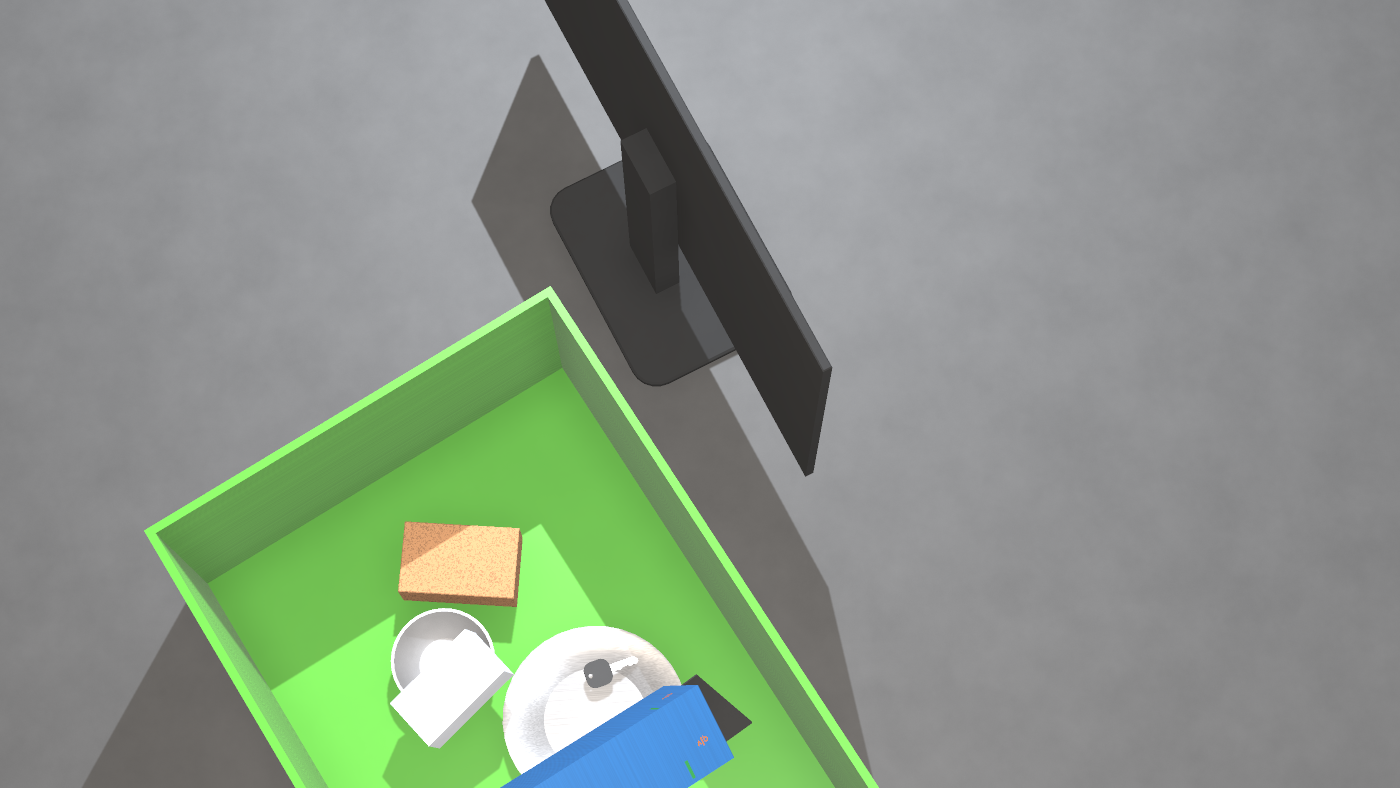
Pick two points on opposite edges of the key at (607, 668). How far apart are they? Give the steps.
Physical span ≈ 4.9 cm
Edge pixels: (586, 677), (637, 658)
Apparent span = √((637 − 586)² + (677 − 658)²) = 54 px
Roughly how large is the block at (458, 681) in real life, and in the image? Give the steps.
Physical span ≈ 9.6 cm
Edge pixels: (413, 727), (490, 650)
Apparent span = √((490 − 413)² + (727 − 650)²) = 109 px
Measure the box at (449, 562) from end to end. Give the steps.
Physical span ≈ 10.8 cm
Edge pixels: (401, 560), (519, 567)
Apparent span = √((519 − 401)² + (567 − 560)²) = 118 px
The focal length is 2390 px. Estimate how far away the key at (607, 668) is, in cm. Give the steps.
Depth = focal length × physical span / apparent span = 2390 × 4.9 / 54 = 216.9 cm
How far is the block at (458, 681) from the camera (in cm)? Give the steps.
Depth = focal length × physical span / apparent span = 2390 × 9.6 / 109 = 210.5 cm
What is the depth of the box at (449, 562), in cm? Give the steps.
Depth = focal length × physical span / apparent span = 2390 × 10.8 / 118 = 218.7 cm
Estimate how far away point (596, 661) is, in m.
2.174
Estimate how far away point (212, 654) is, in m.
2.199
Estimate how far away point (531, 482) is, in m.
2.239
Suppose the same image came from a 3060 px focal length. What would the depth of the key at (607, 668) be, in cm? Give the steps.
Depth = focal length × physical span / apparent span = 3060 × 4.9 / 54 = 277.7 cm
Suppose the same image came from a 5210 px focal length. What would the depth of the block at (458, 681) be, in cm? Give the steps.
Depth = focal length × physical span / apparent span = 5210 × 9.6 / 109 = 458.9 cm
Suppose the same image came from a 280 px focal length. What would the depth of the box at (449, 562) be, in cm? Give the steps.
Depth = focal length × physical span / apparent span = 280 × 10.8 / 118 = 25.6 cm
